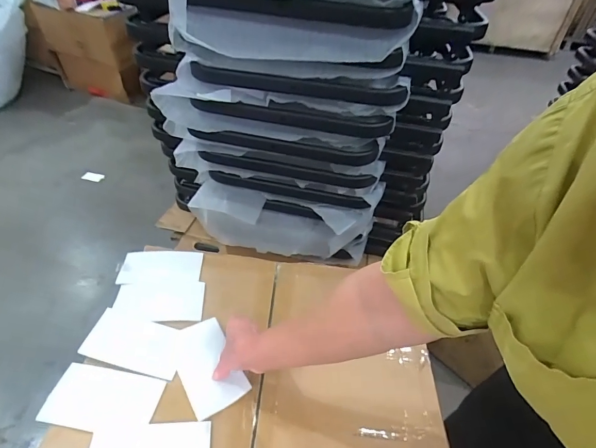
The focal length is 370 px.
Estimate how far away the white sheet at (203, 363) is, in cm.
56.5
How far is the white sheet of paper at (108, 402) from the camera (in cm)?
49.9
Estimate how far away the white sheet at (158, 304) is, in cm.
62.6
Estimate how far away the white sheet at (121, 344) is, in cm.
56.4
